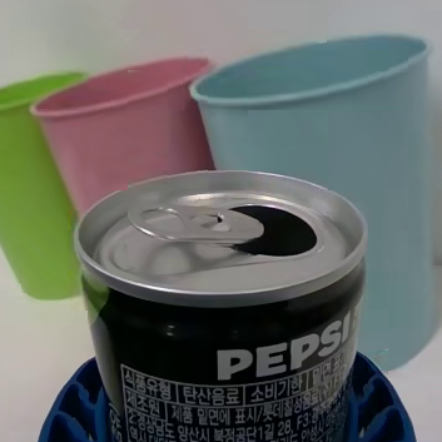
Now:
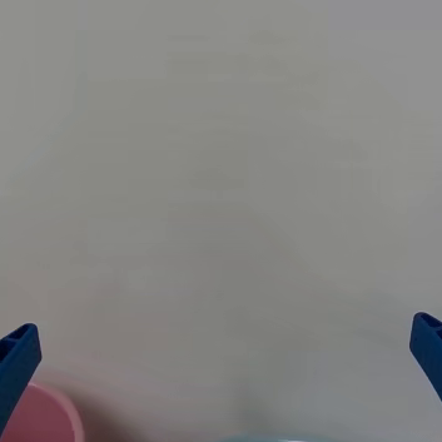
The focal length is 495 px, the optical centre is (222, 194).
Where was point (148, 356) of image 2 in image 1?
[253, 36]
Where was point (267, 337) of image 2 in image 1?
[321, 1]
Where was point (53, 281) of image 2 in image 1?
[197, 0]
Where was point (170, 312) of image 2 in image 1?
[267, 0]
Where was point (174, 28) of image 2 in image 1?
out of view
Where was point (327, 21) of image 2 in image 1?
out of view
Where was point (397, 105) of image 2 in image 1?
out of view
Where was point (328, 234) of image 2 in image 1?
out of view
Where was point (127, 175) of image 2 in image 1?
out of view
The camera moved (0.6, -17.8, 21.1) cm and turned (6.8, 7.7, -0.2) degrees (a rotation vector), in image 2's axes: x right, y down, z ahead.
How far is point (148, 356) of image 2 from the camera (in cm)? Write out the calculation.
Match in image 1: (253, 36)
Lens distortion: small
Corrected for the turn = (253, 36) rotated by (-6.8, -7.7, 0.2) degrees = (187, 99)
Disparity in y = 99 - 356 = -257 px
Pixels from centre = 99 - 194 = -95 px
Depth = (focal length * move down - pixels from centre * move ahead) / disparity = (495 * (-17.8) - (-95) * 21.1) / (-257) = (-8811 - (-2004.5)) / (-257) = -6806.5 / (-257) = 26.5 cm
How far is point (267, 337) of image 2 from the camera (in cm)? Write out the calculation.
Match in image 1: (321, 1)
Lens distortion: small
Corrected for the turn = (321, 1) rotated by (-6.8, -7.7, 0.2) degrees = (251, 69)
Disparity in y = 69 - 337 = -268 px
Pixels from centre = 69 - 194 = -125 px
Depth = (focal length * move down - pixels from centre * move ahead) / disparity = (495 * (-17.8) - (-125) * 21.1) / (-268) = (-8811 - (-2637.5)) / (-268) = -6173.5 / (-268) = 23.0 cm
